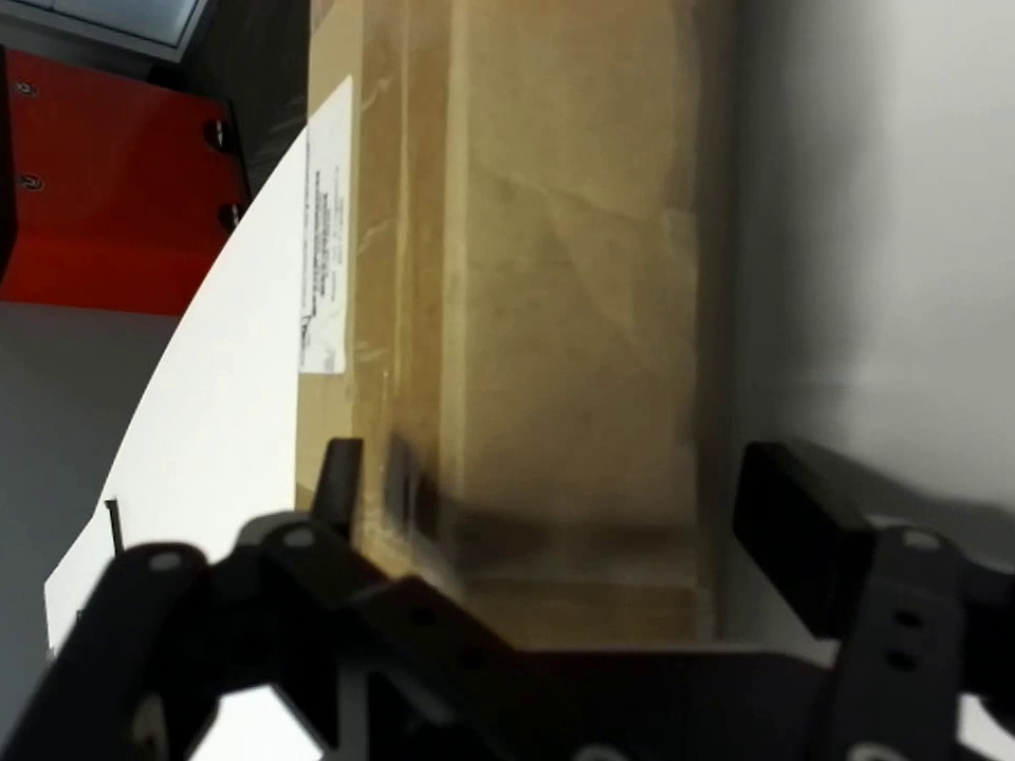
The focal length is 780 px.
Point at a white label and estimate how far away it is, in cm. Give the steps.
Location: (328, 125)
Edge pixels: (322, 373), (330, 95)
Apparent size = sqrt((330 - 322)^2 + (373 - 95)^2) = 278 px
Real size ≈ 7.7 cm
Distance = focal length * real size / apparent size = 780 * 7.7 / 278 = 21.6 cm
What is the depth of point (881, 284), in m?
0.15
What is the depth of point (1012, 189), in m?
0.14
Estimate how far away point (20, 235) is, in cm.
174.3
